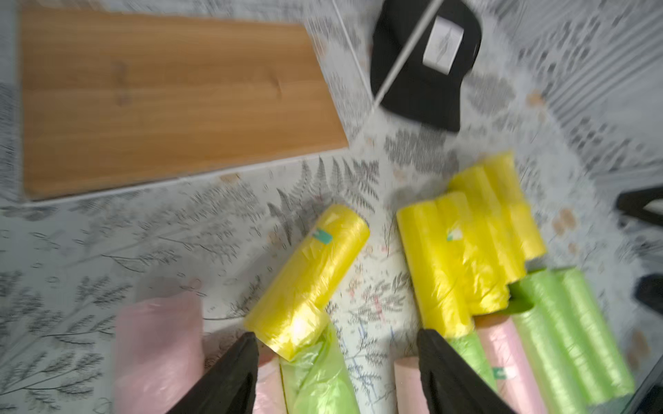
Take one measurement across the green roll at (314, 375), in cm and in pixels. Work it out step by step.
Actual size ~ 4.9 cm
Edge pixels: (283, 384), (346, 367)
Apparent size = sqrt((346 - 283)**2 + (384 - 367)**2) = 65 px
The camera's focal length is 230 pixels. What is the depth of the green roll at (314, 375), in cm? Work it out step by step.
Depth = focal length * actual size / apparent size = 230 * 4.9 / 65 = 17.3 cm
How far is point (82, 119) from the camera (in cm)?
21.2
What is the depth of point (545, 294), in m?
0.281
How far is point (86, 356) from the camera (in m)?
0.176
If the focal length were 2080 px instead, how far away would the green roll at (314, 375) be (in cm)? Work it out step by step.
Depth = focal length * actual size / apparent size = 2080 * 4.9 / 65 = 156.8 cm
